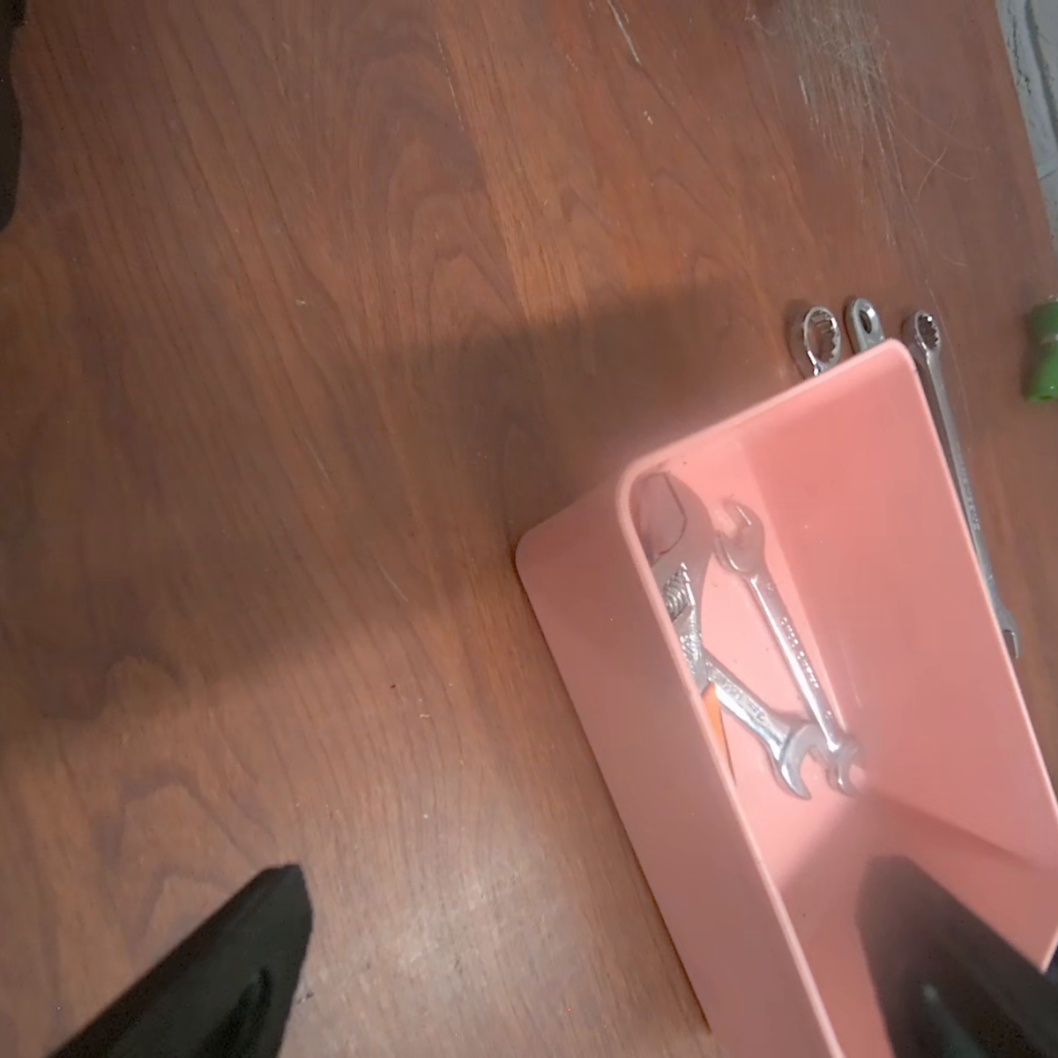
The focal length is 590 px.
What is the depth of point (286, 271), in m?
0.189
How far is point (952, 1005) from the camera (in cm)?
7.3
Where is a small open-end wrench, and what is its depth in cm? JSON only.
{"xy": [741, 548], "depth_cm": 27.7}
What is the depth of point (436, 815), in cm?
19.4
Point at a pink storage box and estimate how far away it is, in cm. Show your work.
Pixel: (829, 457)
Edges: (618, 811), (1004, 649)
Size in pixels = √((1004 − 618)² + (811 − 649)²) = 419 px
Actual size ≈ 16.8 cm
Distance = focal length × actual size / size in pixels = 590 × 16.8 / 419 = 23.7 cm
